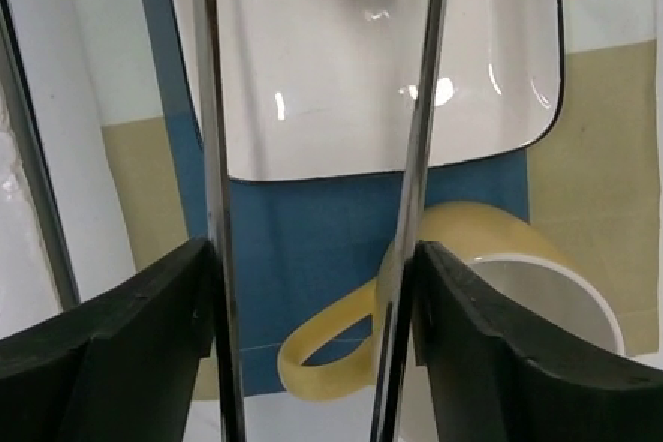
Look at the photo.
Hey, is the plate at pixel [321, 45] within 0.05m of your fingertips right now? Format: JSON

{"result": false}

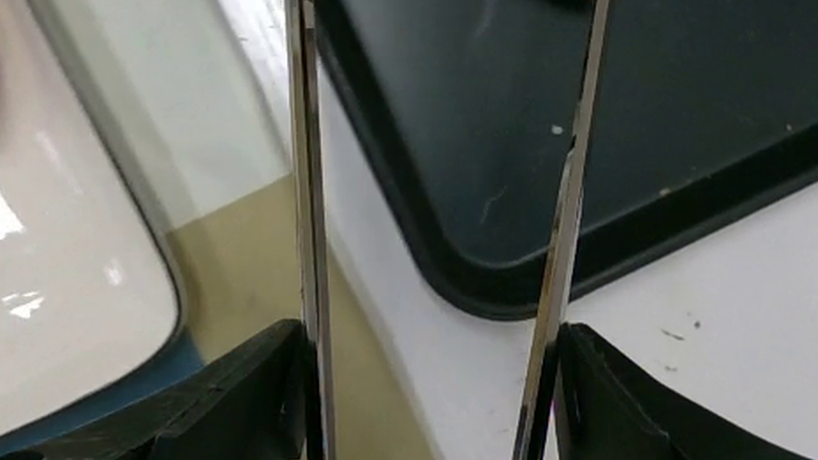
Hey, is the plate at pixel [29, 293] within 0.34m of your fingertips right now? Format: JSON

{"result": true}

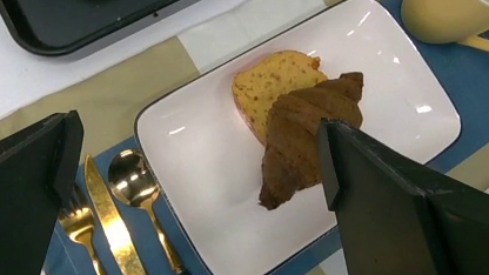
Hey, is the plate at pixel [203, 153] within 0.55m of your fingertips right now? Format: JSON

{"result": true}

